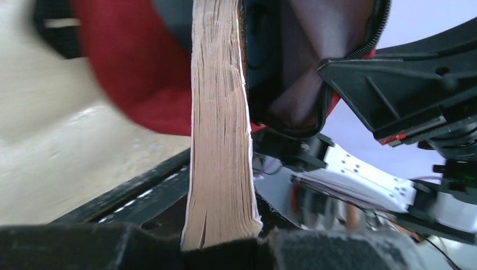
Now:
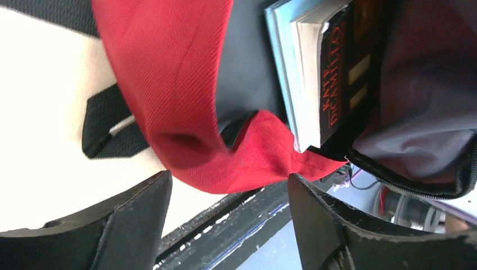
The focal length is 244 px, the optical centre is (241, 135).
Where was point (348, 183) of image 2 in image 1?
[261, 174]
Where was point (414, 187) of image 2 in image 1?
[295, 139]
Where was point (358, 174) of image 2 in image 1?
[270, 169]
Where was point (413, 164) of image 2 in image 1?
[292, 122]
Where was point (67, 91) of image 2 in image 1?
out of view
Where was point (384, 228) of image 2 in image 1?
on the gripper
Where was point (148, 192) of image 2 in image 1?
on the gripper
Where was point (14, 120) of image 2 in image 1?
out of view
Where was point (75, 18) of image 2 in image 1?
out of view
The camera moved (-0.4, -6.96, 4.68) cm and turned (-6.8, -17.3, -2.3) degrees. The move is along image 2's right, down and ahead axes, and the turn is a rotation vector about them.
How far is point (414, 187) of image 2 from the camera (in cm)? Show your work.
In image 1: (295, 139)
Lens distortion: small
With the camera's turn undone = (295, 139) rotated by (6.8, 17.3, 2.3) degrees = (382, 112)
Shift in y = 112 - 187 = -75 px
Pixels from centre = 112 - 135 = -23 px
Depth = (focal length * move down - pixels from centre * move ahead) / shift = (244 * (-6.96) - (-23) * 4.68) / (-75) = (-1698.24 - (-107.64)) / (-75) = -1590.6 / (-75) = 21.2 cm
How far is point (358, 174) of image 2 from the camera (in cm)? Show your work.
In image 1: (270, 169)
Lens distortion: small
With the camera's turn undone = (270, 169) rotated by (6.8, 17.3, 2.3) degrees = (348, 144)
Shift in y = 144 - 174 = -30 px
Pixels from centre = 144 - 135 = 9 px
Depth = (focal length * move down - pixels from centre * move ahead) / shift = (244 * (-6.96) - 9 * 4.68) / (-30) = (-1698.24 - 42.12) / (-30) = -1740.36 / (-30) = 58.0 cm
